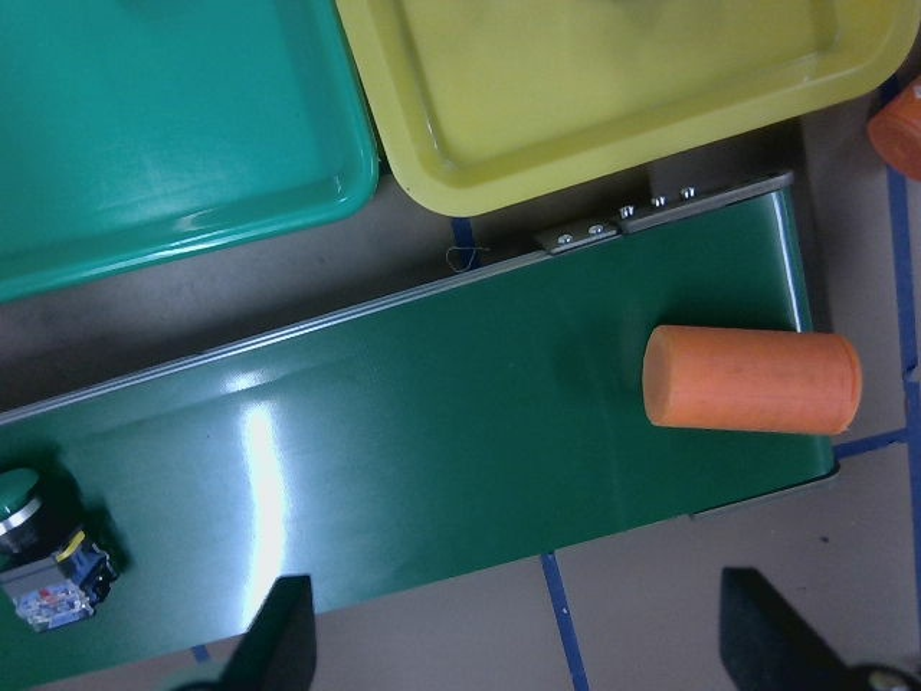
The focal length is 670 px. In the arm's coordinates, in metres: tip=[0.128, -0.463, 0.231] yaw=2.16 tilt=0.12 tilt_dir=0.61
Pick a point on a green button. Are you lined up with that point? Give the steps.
Green button: pixel (17, 482)
Spot straight below the gripper: (487, 384)
Gap right in the image ~ -0.230 m
Gap up in the image ~ -0.041 m
Image right, in the arm's axes = (cos(yaw), sin(yaw)) = (cos(2.16), sin(2.16)) = (-0.556, 0.831)
Image up, in the arm's axes = (-sin(yaw), cos(yaw)) = (-0.831, -0.556)
Move = gap right * image right + gap up * image up = -0.230 * (-0.556, 0.831) + (-0.041) * (-0.831, -0.556) = (0.162, -0.168) m
Target = tip + move = (0.128, -0.463) + (0.162, -0.168) = (0.290, -0.631) m
Length of the move = sqrt(0.162**2 + (-0.168)**2) = 0.233 m
Lined up (within 0.02 m)? 0.233 >= 0.02, so no
